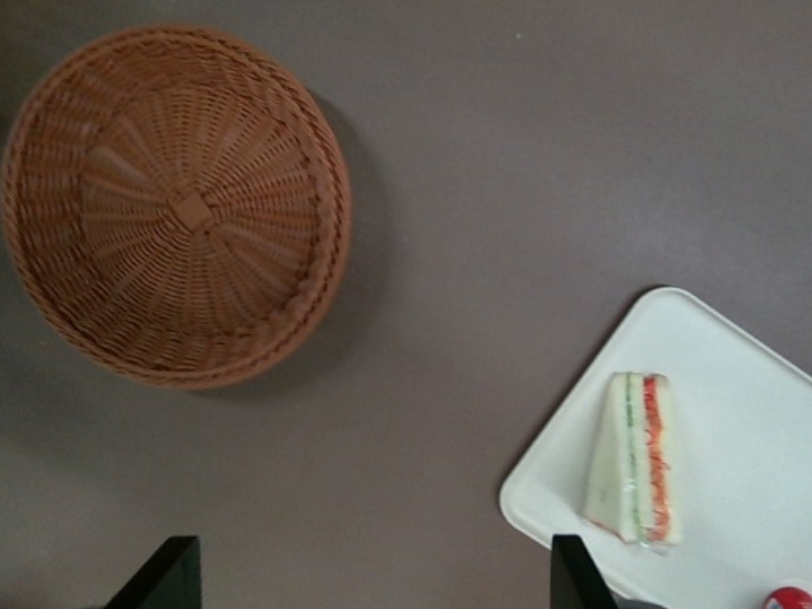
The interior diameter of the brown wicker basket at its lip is 11 inches.
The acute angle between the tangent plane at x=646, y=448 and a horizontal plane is 47 degrees.
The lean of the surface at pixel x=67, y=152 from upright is 37 degrees.
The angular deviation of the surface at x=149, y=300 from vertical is 89 degrees.
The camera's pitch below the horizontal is 78 degrees.
